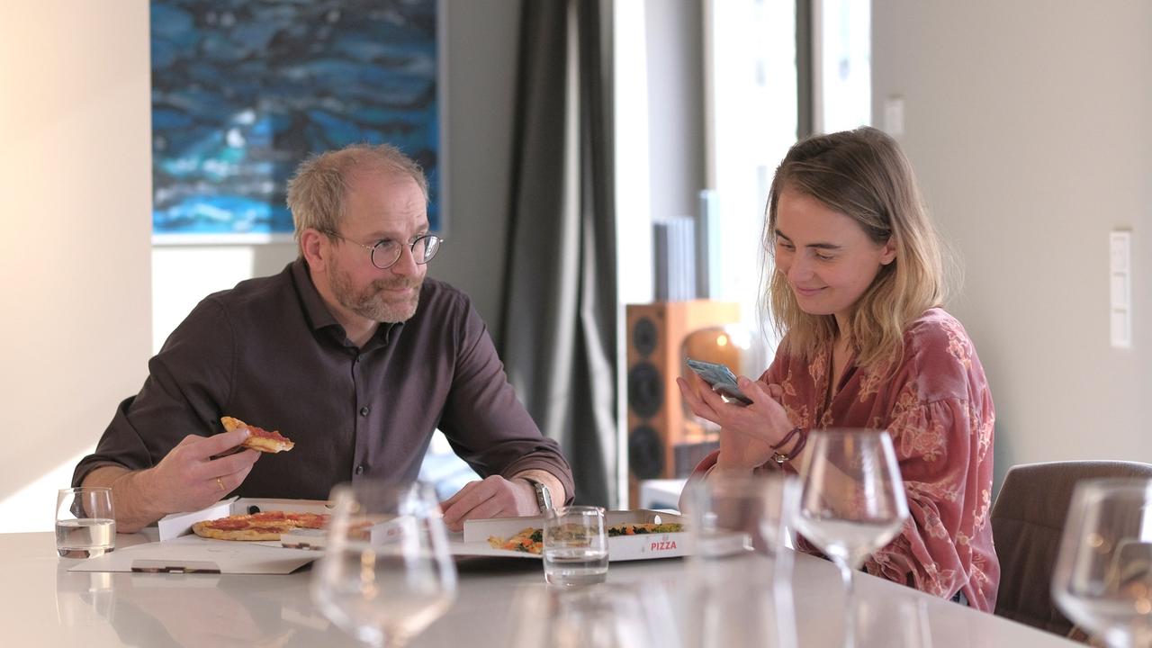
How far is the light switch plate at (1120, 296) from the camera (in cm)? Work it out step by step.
Opposite edges: (1120, 229), (1120, 348)
Actual size ≈ 29.4 cm
Apparent size = 348 − 229 = 119 px
Focal length ≈ 1220 px
Distance from the camera = focal length × actual size ÷ apparent size = 1220 × 29.4 ÷ 119 = 301.4 cm
